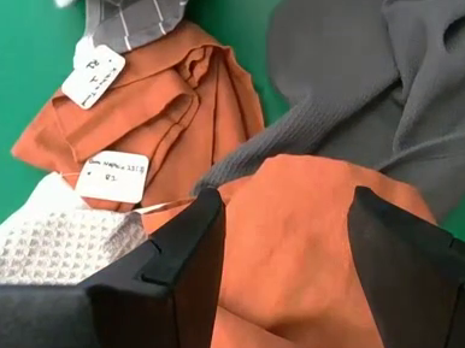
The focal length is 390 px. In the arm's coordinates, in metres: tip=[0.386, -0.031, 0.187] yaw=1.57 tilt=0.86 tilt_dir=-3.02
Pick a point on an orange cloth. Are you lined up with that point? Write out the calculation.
Orange cloth: pixel (177, 112)
Where the gripper would land if lowered vertically: (297, 268)
Error right in the picture ≈ -0.085 m
Error up in the picture ≈ 0.126 m
Picture right, in the arm's axes = (cos(yaw), sin(yaw)) = (cos(1.57), sin(1.57)) = (0.001, 1.000)
Picture up, in the arm's axes = (-sin(yaw), cos(yaw)) = (-1.000, 0.001)
Move = error right × picture right + error up × picture up = -0.085 × (0.001, 1.000) + 0.126 × (-1.000, 0.001) = (-0.126, -0.085) m
New position = tip + move = (0.386, -0.031) + (-0.126, -0.085) = (0.260, -0.116) m
Distance to move = √((-0.126)² + (-0.085)²) = 0.152 m
Lined up (within 0.02 m)? 0.152 ≥ 0.02, so no
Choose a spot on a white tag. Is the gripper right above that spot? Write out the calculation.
White tag: pixel (92, 77)
Where the gripper would land if lowered vertically: (297, 268)
Error right in the picture ≈ -0.154 m
Error up in the picture ≈ 0.158 m
Picture right, in the arm's axes = (cos(yaw), sin(yaw)) = (cos(1.57), sin(1.57)) = (0.001, 1.000)
Picture up, in the arm's axes = (-sin(yaw), cos(yaw)) = (-1.000, 0.001)
Move = error right × picture right + error up × picture up = -0.154 × (0.001, 1.000) + 0.158 × (-1.000, 0.001) = (-0.158, -0.154) m
New position = tip + move = (0.386, -0.031) + (-0.158, -0.154) = (0.228, -0.185) m
Distance to move = √((-0.158)² + (-0.154)²) = 0.221 m
Lined up (within 0.02 m)? 0.221 ≥ 0.02, so no
